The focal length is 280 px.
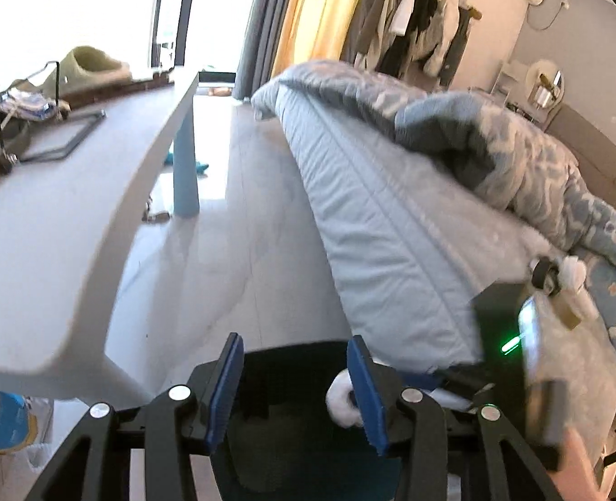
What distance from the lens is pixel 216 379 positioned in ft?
0.267

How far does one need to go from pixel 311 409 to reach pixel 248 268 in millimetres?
404

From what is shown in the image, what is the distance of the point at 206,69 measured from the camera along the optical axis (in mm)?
1748

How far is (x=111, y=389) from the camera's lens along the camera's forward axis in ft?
0.547

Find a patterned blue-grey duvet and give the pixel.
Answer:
[522, 151]

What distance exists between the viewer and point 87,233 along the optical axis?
0.148 meters

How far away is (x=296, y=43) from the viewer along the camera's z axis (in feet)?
4.656

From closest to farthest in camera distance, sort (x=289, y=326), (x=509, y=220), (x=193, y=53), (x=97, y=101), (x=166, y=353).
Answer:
(x=97, y=101)
(x=509, y=220)
(x=166, y=353)
(x=289, y=326)
(x=193, y=53)

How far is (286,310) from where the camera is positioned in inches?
26.57

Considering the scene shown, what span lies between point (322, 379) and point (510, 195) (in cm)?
43.8

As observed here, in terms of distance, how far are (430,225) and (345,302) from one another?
0.217 metres

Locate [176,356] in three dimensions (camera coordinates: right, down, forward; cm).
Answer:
(-28.4, 22.6, 52.0)

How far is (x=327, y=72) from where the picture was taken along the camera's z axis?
2.242ft

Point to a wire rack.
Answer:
(49, 120)

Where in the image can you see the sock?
(342, 399)

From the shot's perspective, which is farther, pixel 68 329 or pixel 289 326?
pixel 289 326

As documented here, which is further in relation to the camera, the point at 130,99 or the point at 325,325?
the point at 325,325

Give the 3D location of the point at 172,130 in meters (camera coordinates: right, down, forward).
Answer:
(-0.181, -0.167, 0.320)

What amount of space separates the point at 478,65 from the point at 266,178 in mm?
2342

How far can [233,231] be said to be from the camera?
0.822 metres
